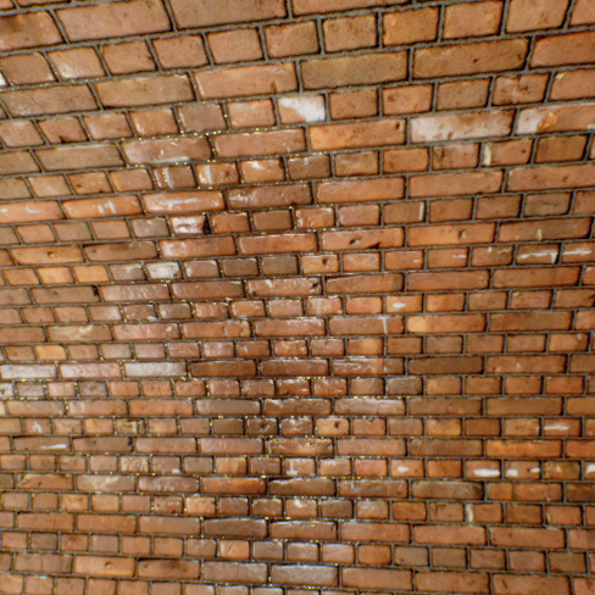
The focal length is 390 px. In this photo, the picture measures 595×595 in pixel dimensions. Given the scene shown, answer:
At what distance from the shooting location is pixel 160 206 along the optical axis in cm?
143

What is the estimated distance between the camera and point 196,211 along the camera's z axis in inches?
56.0

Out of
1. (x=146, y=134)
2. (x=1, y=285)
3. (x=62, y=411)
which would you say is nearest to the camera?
(x=146, y=134)

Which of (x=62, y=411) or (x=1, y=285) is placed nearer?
(x=1, y=285)

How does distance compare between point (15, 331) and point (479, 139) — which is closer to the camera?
point (479, 139)

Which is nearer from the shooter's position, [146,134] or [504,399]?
[146,134]

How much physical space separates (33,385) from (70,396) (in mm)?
183

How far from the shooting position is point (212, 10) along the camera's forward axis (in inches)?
38.4

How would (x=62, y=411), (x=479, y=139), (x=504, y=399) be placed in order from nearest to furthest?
(x=479, y=139) < (x=504, y=399) < (x=62, y=411)

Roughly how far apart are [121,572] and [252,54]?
7.36 feet

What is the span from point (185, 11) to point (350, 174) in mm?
638

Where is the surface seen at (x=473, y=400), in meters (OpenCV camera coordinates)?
(0.73, 0.42, 1.60)

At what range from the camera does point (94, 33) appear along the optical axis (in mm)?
1052

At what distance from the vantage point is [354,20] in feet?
3.13

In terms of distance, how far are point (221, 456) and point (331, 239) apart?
3.71 feet

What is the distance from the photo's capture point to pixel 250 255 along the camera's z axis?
150 cm

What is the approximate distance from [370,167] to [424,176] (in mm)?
183

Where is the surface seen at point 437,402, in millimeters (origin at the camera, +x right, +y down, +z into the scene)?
(589, 437, 1633)

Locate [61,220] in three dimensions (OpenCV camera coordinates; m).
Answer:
(-0.89, -0.30, 1.52)

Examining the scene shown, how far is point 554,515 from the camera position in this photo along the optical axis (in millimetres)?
1619

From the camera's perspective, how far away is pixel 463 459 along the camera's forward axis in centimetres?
166

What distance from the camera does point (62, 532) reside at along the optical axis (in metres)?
2.02

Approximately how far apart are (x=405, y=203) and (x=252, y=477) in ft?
4.51
